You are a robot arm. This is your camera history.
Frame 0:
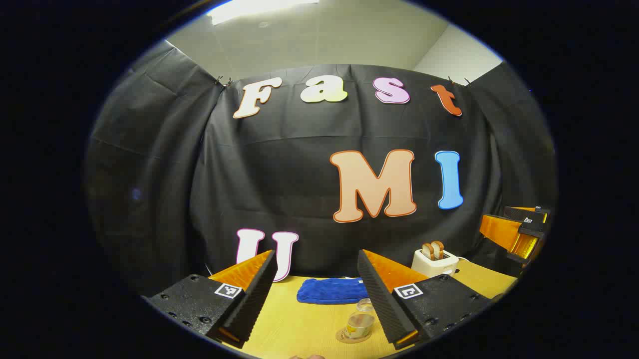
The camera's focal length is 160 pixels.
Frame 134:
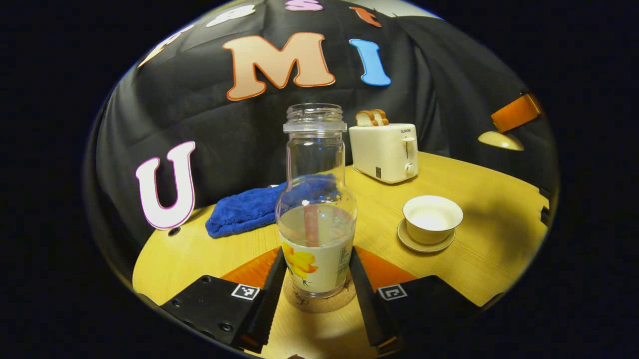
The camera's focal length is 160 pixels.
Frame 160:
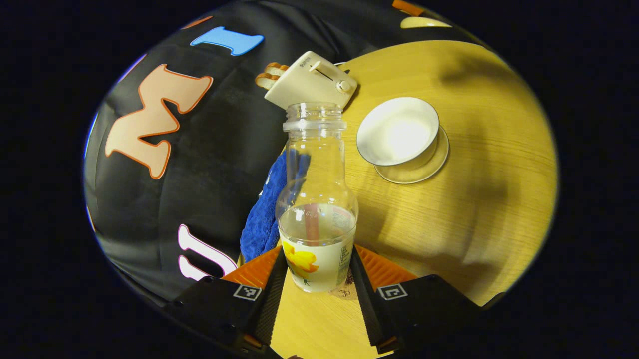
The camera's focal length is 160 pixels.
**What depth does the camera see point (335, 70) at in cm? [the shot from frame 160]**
25.0 cm

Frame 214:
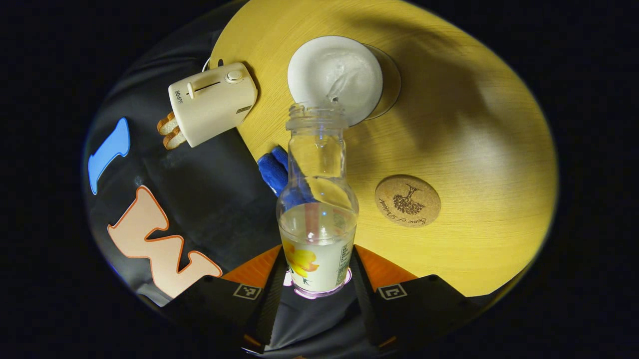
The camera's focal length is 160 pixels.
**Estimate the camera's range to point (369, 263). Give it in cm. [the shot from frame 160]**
9.8 cm

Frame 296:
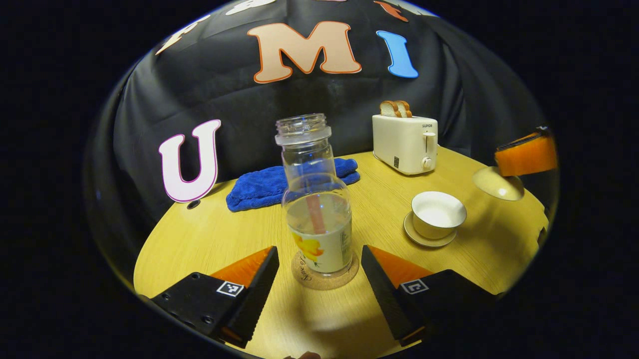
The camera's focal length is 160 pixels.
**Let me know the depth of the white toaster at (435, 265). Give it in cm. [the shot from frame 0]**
32.9 cm

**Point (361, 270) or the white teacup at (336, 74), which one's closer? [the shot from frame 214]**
point (361, 270)

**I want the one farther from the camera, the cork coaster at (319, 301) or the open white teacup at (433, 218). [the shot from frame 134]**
the open white teacup

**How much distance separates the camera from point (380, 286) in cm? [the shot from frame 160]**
6.8 cm

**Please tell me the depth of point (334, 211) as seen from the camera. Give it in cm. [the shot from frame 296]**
11.6 cm

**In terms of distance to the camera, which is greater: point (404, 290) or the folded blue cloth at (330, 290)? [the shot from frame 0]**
the folded blue cloth at (330, 290)

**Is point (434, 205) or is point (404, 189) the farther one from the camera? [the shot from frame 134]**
point (404, 189)

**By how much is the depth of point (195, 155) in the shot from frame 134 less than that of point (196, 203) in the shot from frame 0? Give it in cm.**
26.8 cm

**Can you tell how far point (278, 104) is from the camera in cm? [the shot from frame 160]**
34.0 cm

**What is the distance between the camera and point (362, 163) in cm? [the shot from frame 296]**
47.3 cm

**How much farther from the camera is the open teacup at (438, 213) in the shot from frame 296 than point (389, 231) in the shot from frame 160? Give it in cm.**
3.7 cm

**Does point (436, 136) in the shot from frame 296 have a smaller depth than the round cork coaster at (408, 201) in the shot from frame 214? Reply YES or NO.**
NO

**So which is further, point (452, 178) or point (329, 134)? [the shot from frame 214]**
point (452, 178)

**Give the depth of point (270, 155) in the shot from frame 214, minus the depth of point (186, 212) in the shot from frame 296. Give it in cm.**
-5.9 cm

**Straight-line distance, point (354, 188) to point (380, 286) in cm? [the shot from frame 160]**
16.7 cm

